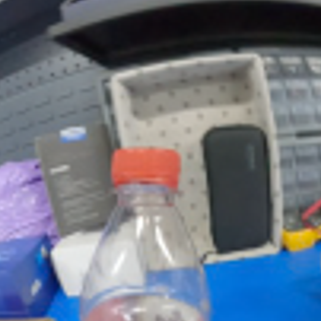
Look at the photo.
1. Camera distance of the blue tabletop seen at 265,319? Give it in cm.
around 28.7 centimeters
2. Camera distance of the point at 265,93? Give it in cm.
around 42.0 centimeters
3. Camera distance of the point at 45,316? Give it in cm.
around 36.7 centimeters
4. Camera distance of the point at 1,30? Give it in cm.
around 65.9 centimeters
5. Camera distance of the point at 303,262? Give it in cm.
around 40.4 centimeters
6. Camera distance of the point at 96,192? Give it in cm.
around 50.2 centimeters
